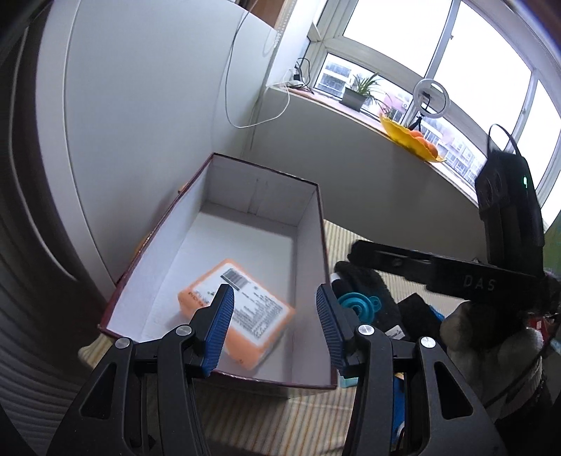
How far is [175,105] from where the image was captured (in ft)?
0.97

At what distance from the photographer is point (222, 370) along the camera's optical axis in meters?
0.20

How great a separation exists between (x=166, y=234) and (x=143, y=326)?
0.11 metres

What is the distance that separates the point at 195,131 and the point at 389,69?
1237 millimetres

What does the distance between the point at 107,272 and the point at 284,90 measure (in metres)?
0.70

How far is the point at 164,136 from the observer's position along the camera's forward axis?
0.31 meters

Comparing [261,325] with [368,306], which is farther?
[368,306]

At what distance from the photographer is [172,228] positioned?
0.782 ft

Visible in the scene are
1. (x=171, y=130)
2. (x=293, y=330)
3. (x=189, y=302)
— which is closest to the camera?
(x=189, y=302)

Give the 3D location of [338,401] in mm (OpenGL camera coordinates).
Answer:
(77, -210, -200)

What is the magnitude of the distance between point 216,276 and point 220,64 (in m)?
0.41

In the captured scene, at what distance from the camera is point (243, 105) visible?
1.788 feet

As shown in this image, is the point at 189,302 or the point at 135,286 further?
the point at 189,302

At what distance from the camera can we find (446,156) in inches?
42.65

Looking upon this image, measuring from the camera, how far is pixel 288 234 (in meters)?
0.39

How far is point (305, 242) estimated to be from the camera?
0.32m

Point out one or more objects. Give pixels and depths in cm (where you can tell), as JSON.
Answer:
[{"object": "teal silicone funnel", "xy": [357, 305]}, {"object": "open box", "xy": [309, 224]}, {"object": "ring light", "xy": [429, 96]}, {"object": "striped woven mat", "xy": [276, 421]}, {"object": "white cabinet", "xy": [157, 105], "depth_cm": 25.6}, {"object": "potted plant", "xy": [357, 93], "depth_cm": 98.9}]

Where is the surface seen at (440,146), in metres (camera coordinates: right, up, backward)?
(1.119, 0.585, -1.060)
